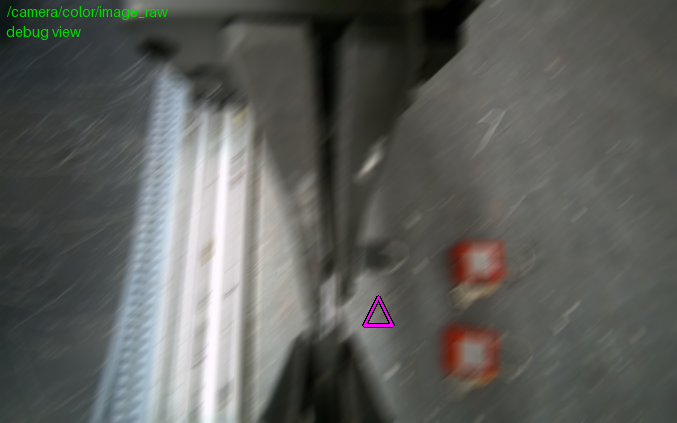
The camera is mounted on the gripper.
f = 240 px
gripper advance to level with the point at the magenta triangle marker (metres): 0.130
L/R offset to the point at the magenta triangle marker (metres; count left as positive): -0.064
